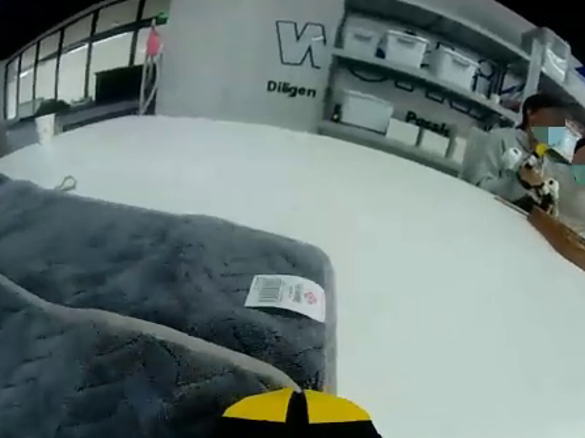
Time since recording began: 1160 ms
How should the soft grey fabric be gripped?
Pinch an edge gently
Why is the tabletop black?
It isn't; it's white
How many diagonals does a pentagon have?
A pentagon has five diagonals.
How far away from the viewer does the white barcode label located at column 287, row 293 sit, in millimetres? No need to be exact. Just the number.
169
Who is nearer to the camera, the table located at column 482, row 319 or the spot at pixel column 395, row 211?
table located at column 482, row 319
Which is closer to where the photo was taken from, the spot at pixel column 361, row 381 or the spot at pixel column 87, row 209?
spot at pixel column 361, row 381
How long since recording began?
It has been 1160 ms since recording began.
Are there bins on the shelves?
Yes, there are
